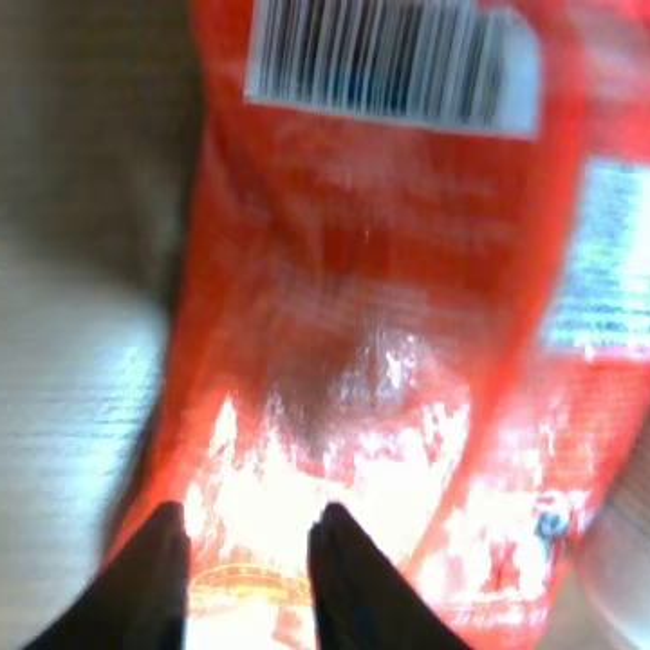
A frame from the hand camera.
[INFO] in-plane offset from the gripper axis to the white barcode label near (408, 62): 2.6 centimetres right; 6.9 centimetres up
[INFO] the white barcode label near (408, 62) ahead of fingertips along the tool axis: 2.8 centimetres
